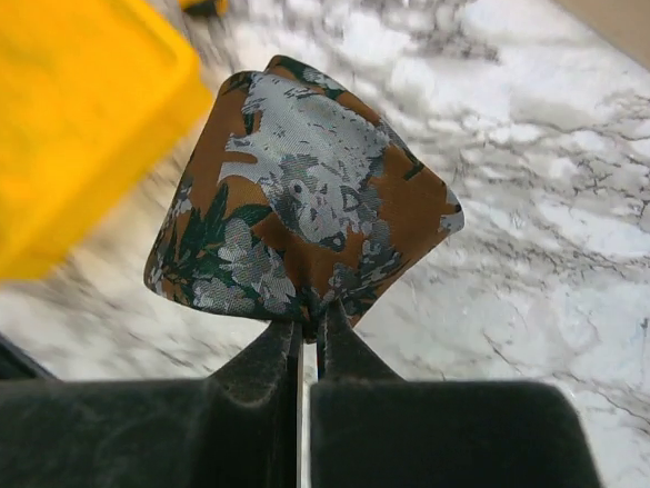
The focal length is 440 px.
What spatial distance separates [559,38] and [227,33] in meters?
0.26

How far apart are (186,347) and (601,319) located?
11.52 inches

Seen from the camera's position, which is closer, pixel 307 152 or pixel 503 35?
pixel 307 152

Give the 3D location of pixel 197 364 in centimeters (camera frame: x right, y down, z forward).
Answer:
(-9.8, 9.2, 33.4)

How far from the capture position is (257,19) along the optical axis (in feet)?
1.22

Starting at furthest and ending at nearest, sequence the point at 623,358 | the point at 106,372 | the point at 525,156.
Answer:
the point at 106,372 → the point at 525,156 → the point at 623,358

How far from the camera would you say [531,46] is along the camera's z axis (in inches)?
12.10

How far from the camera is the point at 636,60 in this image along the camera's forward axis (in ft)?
0.94

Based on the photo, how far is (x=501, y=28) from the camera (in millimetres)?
315

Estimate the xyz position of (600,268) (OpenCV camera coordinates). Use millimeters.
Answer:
(177, 16, 273)

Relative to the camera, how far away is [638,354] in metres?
0.26

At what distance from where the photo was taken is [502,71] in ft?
1.02

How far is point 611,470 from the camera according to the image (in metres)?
0.25

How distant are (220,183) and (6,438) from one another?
11.0cm

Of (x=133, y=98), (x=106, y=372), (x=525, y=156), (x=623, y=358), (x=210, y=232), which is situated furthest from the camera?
(x=133, y=98)

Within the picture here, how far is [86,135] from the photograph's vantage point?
0.40m

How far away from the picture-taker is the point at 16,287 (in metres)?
0.39

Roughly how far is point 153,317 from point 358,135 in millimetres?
273

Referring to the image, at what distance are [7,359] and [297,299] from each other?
1.239 ft

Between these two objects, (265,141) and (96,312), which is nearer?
(265,141)

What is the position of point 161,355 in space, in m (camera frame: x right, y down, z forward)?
(-0.128, 0.087, 0.343)

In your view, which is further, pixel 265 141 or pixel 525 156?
pixel 525 156

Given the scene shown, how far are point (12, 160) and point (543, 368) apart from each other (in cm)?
48.3
